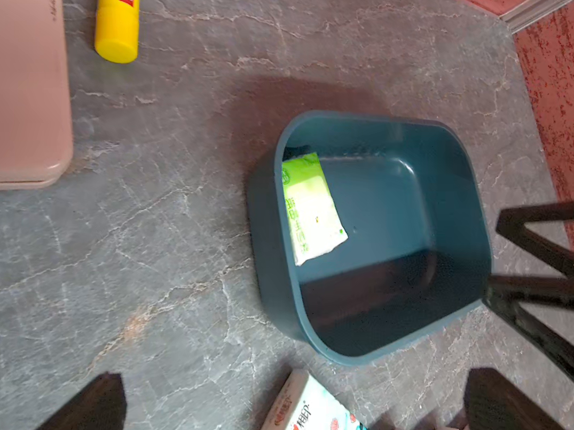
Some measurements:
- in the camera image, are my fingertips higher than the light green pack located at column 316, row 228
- No.
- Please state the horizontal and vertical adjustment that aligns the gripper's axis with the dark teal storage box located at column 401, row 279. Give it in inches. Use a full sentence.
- It's 4.2 in right and 6.1 in down in the gripper's frame.
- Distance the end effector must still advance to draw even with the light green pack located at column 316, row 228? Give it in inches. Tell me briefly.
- 6.7 in from the fingertips.
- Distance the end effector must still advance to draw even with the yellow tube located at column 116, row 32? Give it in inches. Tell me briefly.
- 7.3 in from the fingertips.
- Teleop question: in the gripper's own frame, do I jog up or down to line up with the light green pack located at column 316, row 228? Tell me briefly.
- Move down.
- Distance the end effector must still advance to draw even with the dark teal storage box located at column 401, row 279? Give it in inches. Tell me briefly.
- 8.7 in from the fingertips.
